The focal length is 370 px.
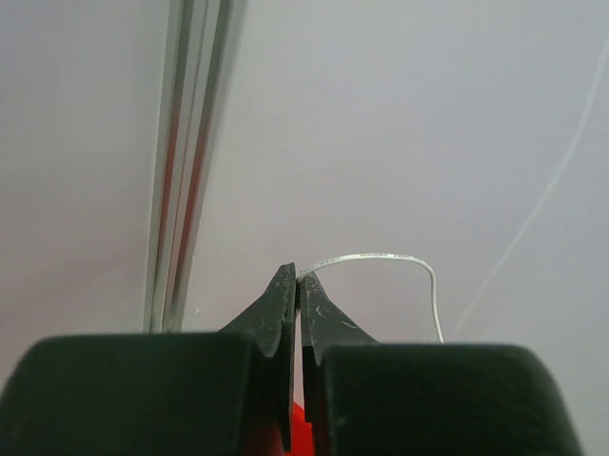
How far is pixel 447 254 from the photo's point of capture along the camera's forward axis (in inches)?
8.47

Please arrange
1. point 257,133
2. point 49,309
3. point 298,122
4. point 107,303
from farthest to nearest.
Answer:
point 107,303 > point 49,309 > point 257,133 > point 298,122

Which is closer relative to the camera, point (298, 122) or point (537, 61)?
point (537, 61)

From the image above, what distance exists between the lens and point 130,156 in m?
0.257

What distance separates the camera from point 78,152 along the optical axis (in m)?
0.223

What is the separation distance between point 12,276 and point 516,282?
0.308m

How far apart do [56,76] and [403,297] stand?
0.235m

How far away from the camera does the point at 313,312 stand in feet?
0.318

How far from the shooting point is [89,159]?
232 mm

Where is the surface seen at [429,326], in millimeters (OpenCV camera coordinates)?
(82, 63, 244)

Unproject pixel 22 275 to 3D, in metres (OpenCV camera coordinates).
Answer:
(-0.190, 0.029, 0.245)

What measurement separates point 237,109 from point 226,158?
40 millimetres

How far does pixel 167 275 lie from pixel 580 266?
325 millimetres

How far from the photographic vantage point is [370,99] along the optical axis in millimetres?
201

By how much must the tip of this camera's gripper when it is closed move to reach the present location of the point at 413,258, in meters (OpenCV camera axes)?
(0.067, -0.003, 0.074)

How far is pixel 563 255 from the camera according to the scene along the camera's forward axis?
0.181 meters

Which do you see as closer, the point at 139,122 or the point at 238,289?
the point at 139,122

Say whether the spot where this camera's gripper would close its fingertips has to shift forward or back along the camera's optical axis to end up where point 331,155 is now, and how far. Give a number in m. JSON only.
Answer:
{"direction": "forward", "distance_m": 0.080}

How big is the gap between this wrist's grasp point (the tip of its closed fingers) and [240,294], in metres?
0.213

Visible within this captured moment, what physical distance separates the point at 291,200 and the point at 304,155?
3.7 centimetres

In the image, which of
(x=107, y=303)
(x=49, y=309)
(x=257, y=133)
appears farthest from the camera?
(x=107, y=303)

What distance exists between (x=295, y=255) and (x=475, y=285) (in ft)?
0.421

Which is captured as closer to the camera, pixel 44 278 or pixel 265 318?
pixel 265 318

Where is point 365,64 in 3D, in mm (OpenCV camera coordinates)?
(32, -88, 194)

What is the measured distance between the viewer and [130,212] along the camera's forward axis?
0.292m

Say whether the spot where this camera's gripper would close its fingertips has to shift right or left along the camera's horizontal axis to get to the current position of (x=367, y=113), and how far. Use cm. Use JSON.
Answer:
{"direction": "right", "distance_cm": 3.6}

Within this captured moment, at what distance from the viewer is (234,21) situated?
0.222m
